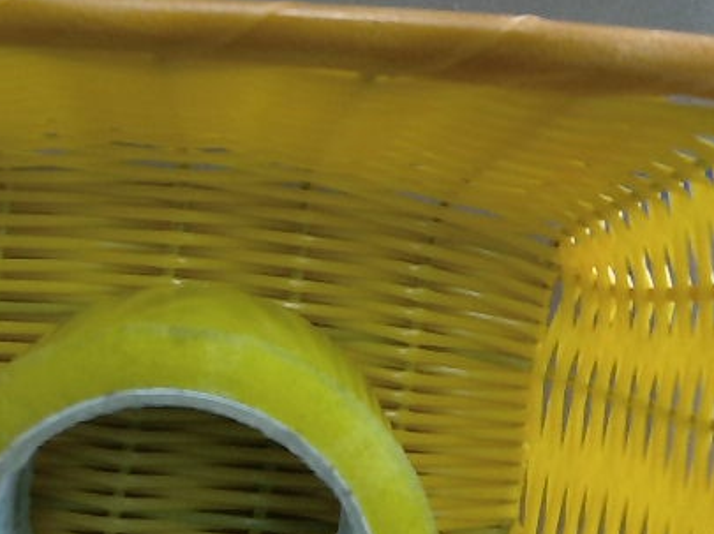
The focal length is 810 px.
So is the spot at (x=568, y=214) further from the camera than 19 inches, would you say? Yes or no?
No
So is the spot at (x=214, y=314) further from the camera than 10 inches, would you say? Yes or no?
No
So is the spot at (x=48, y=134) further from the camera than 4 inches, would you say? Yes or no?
Yes
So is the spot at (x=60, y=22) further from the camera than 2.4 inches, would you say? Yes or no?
Yes
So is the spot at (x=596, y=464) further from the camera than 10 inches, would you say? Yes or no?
No
